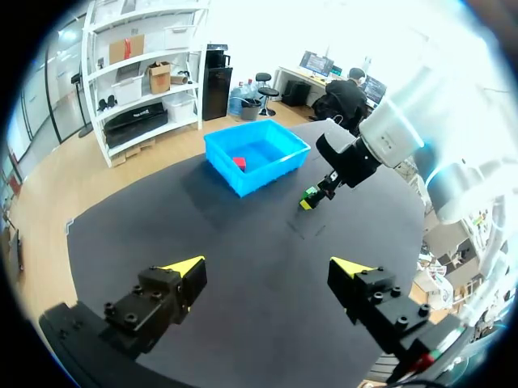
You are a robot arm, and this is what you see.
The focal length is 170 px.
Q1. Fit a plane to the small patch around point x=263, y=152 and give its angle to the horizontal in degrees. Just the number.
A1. 2

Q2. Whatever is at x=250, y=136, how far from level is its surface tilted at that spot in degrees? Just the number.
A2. 86

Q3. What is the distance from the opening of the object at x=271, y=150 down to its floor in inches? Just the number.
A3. 2.7

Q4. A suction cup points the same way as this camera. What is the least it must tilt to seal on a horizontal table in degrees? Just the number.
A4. 41

